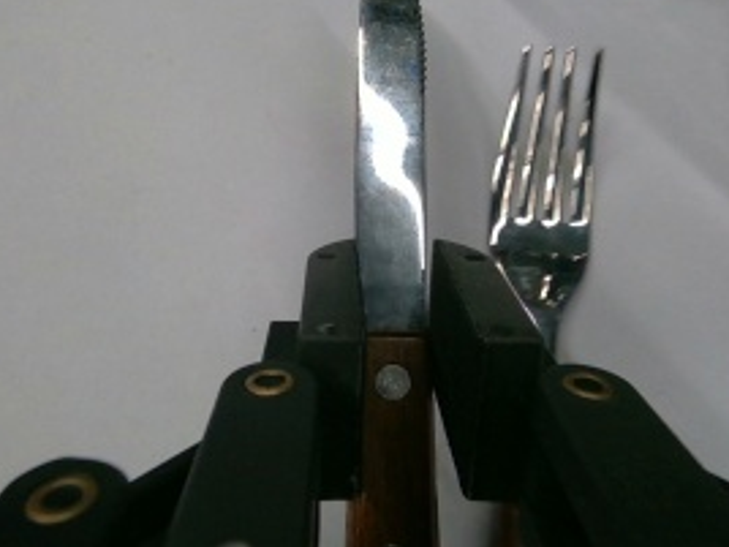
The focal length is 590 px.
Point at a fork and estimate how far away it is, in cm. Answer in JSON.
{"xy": [545, 170], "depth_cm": 15.1}
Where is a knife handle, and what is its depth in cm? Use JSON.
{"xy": [393, 512], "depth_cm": 7.7}
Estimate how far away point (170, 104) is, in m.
0.17
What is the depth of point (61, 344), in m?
0.14
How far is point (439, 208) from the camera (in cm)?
14.9
